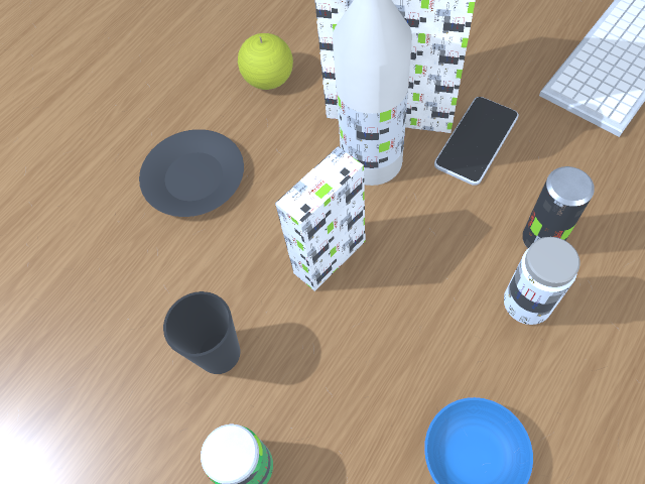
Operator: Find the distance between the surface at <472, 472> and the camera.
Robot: About 67.2 centimetres.
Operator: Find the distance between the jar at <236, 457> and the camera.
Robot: About 60.4 centimetres.
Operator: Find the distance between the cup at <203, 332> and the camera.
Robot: About 75.0 centimetres.
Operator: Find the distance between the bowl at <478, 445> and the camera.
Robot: About 68.5 centimetres.
